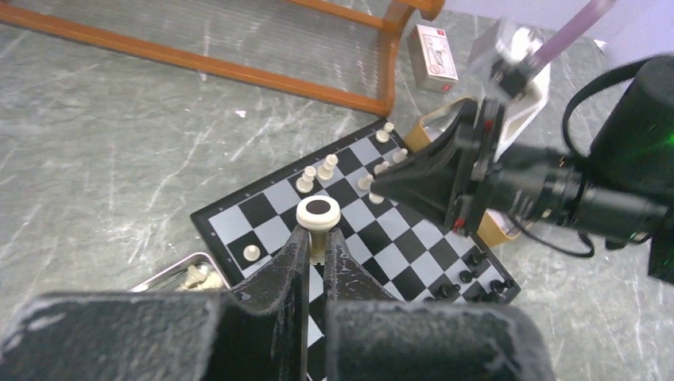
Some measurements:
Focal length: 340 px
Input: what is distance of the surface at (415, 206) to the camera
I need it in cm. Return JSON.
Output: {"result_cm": 32.0}
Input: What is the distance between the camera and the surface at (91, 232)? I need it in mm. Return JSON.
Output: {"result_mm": 329}
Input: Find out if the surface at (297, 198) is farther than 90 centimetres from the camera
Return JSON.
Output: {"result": false}
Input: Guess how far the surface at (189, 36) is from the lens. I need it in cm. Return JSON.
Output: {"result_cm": 45.5}
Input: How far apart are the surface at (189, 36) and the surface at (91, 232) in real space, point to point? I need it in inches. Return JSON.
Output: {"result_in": 11.1}
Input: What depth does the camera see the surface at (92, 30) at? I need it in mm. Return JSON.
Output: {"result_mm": 395}
